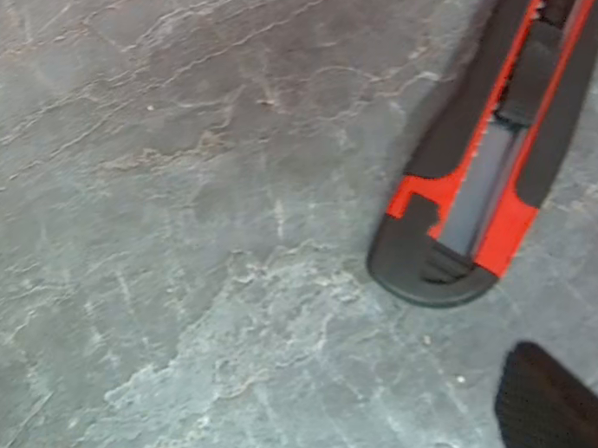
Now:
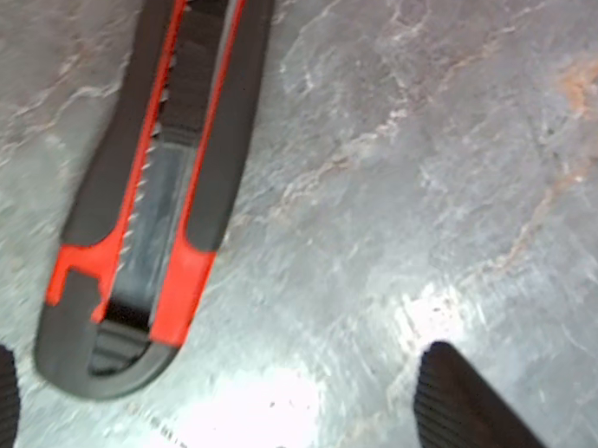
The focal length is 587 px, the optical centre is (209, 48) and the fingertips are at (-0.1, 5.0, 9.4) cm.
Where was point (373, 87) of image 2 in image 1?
out of view
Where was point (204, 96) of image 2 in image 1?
[540, 91]
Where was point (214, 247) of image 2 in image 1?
[536, 207]
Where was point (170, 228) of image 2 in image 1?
[494, 187]
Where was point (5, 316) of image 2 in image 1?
[333, 233]
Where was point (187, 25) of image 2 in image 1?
[538, 33]
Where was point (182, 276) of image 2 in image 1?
[507, 222]
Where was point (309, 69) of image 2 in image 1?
out of view
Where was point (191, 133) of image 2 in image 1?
[521, 118]
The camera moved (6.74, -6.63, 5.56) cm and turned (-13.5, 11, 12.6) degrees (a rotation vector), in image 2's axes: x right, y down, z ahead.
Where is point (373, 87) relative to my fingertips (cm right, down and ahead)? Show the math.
Same point in image 1: out of view, so can't triangulate
Depth by eye ≈ 16.3 cm
Right of the camera = (x - centre x) × depth / focal length = (373 - 209) × 16.3 / 587 = 4.6 cm
Down from the camera = (y - centre y) × depth / focal length = (87 - 48) × 16.3 / 587 = 1.1 cm
Offset = (right, down, depth) - fingertips = (4.6, 1.1, 16.3) - (-0.1, 5.0, 9.4) = (4.7, -3.9, 6.9) cm
Would the fingertips close on that exact spot? no
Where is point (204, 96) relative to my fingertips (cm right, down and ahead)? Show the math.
Same point in image 1: (540, 91)
Lens distortion: small
Corrected for the turn = (540, 91) rotated by (13.5, -11, -12.6) degrees = (397, -103)
Parallax in y = -103 - 96 = -199 px
Pixels from centre = -103 - 48 = -151 px
Depth = (focal length × move down - pixels from centre × move ahead) / parallax = (587 × (-6.63) - (-151) × 5.56) / (-199) = (-3891.81 - (-839.56)) / (-199) = -3052.25 / (-199) = 15.3 cm
Right of the camera = (x - centre x) × depth / focal length = (204 - 209) × 15.3 / 587 = -0.1 cm
Down from the camera = (y - centre y) × depth / focal length = (96 - 48) × 15.3 / 587 = 1.3 cm
Offset = (right, down, depth) - fingertips = (-0.1, 1.3, 15.3) - (-0.1, 5.0, 9.4) = (0.0, -3.7, 5.9) cm
Would the fingertips close on that exact spot? no
